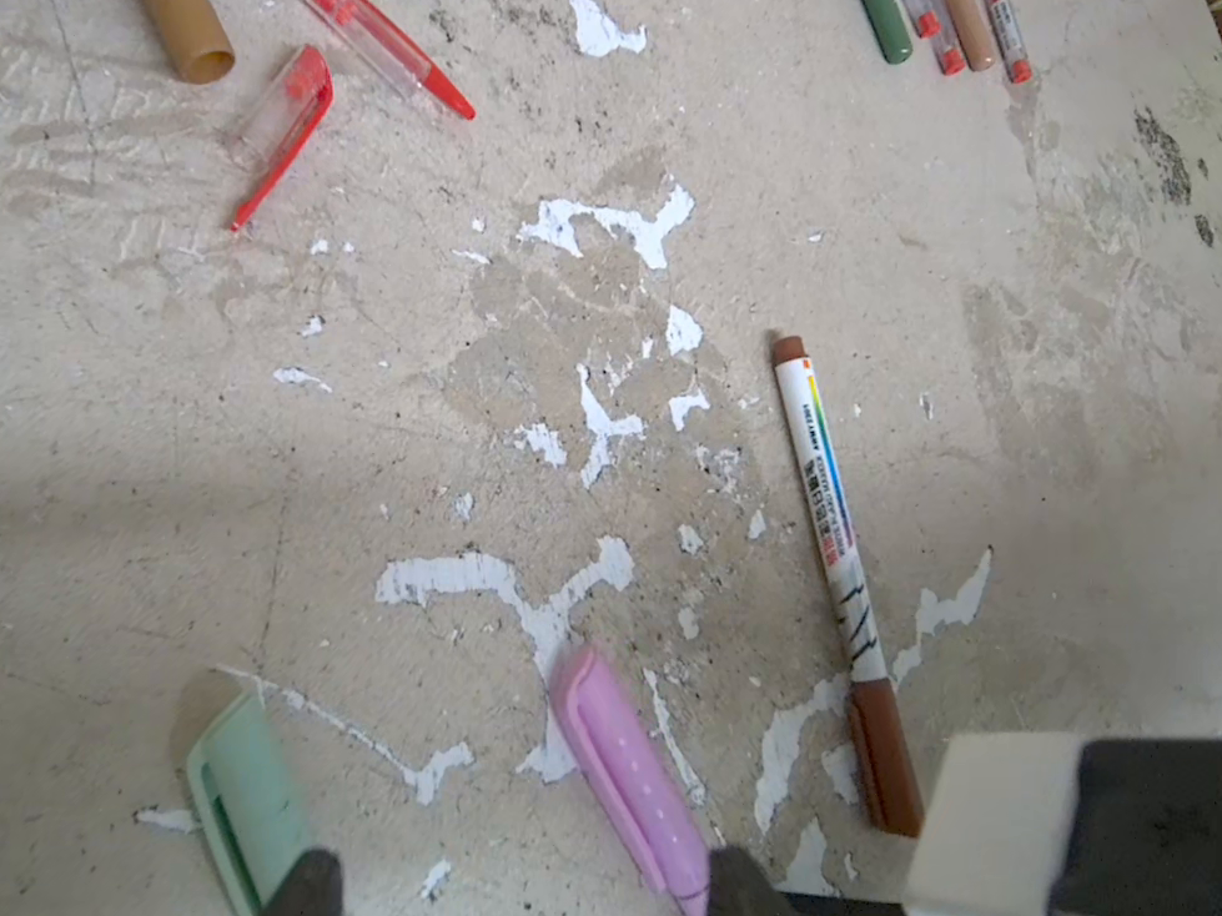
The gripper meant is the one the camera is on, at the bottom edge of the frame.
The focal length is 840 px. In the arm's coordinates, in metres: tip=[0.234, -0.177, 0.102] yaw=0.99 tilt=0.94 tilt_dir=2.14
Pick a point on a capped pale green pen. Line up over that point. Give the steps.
Capped pale green pen: pixel (257, 815)
Spot straight below the gripper: (307, 841)
Gap right in the image ≈ -0.013 m
Gap up in the image ≈ 0.006 m
Image right, in the arm's axes = (cos(yaw), sin(yaw)) = (cos(0.99), sin(0.99)) = (0.549, 0.836)
Image up, in the arm's axes = (-sin(yaw), cos(yaw)) = (-0.836, 0.549)
Move = gap right × image right + gap up × image up = -0.013 × (0.549, 0.836) + 0.006 × (-0.836, 0.549) = (-0.012, -0.008) m
New position = tip + move = (0.234, -0.177) + (-0.012, -0.008) = (0.222, -0.185) m
Length of the move = √((-0.012)² + (-0.008)²) = 0.014 m
Lined up before the move (within 0.02 m)? 0.014 < 0.02, so yes
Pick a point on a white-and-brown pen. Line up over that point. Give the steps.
White-and-brown pen: pixel (829, 516)
Spot straight below the gripper: (307, 841)
Gap right in the image ≈ 0.149 m
Gap up in the image ≈ 0.079 m
Image right, in the arm's axes = (cos(yaw), sin(yaw)) = (cos(0.99), sin(0.99)) = (0.549, 0.836)
Image up, in the arm's axes = (-sin(yaw), cos(yaw)) = (-0.836, 0.549)
Move = gap right × image right + gap up × image up = 0.149 × (0.549, 0.836) + 0.079 × (-0.836, 0.549) = (0.016, 0.168) m
New position = tip + move = (0.234, -0.177) + (0.016, 0.168) = (0.250, -0.009) m
Length of the move = √(0.016² + 0.168²) = 0.169 m
Lined up before the move (within 0.02 m)? 0.169 ≥ 0.02, so no
